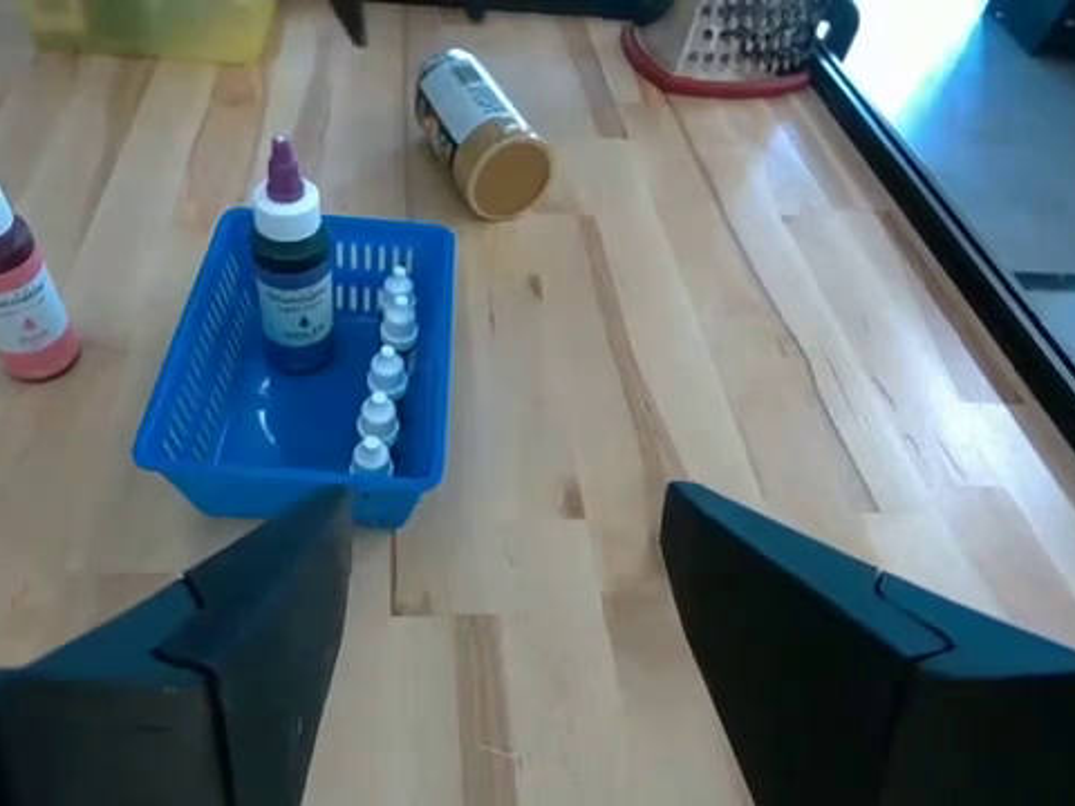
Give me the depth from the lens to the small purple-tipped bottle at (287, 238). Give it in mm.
301 mm

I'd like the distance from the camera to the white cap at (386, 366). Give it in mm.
318 mm

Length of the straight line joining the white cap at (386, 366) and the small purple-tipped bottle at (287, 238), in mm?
67 mm

